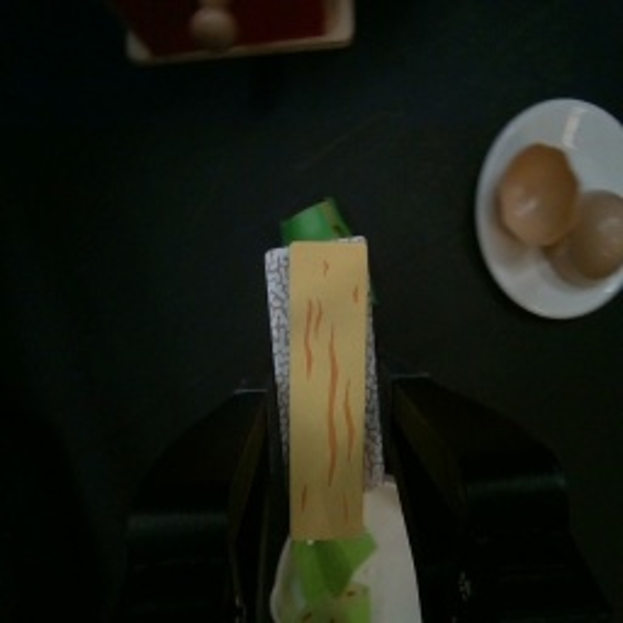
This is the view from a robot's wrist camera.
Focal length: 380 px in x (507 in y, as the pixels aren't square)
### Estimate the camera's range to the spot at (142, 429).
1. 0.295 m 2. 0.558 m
1. 0.295 m

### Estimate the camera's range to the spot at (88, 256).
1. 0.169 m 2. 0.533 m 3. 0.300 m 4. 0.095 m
3. 0.300 m

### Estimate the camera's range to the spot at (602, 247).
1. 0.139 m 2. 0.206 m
2. 0.206 m

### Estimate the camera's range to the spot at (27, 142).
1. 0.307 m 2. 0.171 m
1. 0.307 m

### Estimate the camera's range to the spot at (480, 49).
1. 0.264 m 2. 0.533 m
1. 0.264 m

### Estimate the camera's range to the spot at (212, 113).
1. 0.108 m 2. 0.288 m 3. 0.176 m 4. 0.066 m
2. 0.288 m

